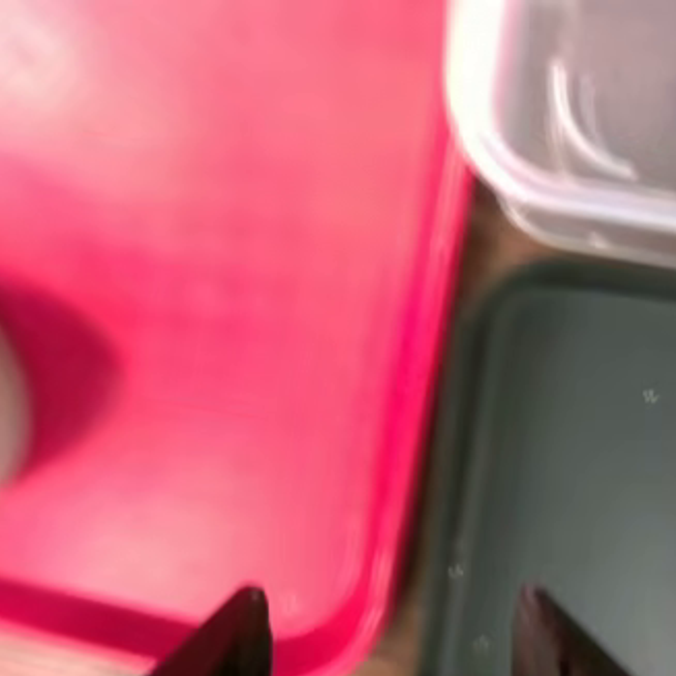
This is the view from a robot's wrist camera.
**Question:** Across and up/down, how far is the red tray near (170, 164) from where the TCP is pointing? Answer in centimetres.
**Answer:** Go 7.7 centimetres left and 4.0 centimetres up.

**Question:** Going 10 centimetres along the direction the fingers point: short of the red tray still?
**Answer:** yep

